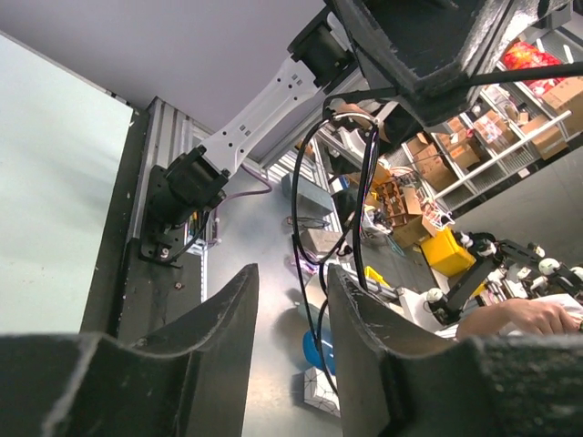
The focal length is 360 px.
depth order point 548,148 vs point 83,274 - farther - Point 548,148
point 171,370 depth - 5 cm
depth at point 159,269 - 53 cm
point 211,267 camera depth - 61 cm
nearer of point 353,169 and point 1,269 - Point 1,269
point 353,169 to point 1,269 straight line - 136 cm
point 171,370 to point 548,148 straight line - 448 cm
